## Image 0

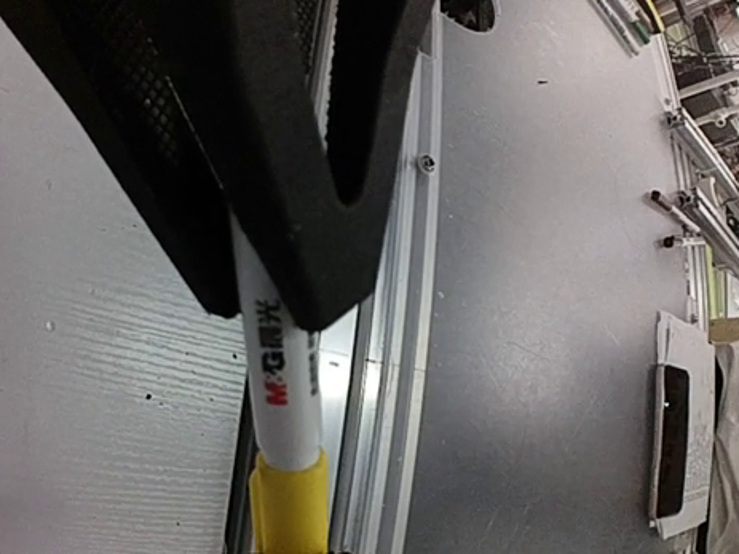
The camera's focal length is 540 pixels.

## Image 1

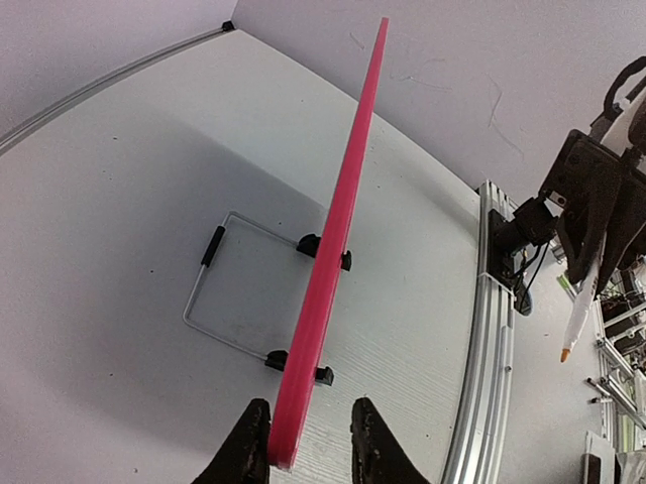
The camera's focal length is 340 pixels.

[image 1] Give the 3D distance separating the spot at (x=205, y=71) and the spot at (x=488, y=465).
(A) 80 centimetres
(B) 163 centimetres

A

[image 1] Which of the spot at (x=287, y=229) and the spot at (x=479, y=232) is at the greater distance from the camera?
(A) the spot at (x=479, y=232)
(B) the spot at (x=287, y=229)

A

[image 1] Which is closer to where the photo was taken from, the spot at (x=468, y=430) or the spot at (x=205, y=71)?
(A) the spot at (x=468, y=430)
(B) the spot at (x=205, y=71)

A

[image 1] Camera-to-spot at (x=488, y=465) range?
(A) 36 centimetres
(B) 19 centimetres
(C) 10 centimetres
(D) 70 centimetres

A

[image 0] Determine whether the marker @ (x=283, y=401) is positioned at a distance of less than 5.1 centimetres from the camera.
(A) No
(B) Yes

A

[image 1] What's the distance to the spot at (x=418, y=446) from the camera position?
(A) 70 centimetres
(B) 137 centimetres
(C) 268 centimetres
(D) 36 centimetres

D

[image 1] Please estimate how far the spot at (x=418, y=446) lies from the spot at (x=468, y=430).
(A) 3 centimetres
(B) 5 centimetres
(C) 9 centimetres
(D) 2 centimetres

C

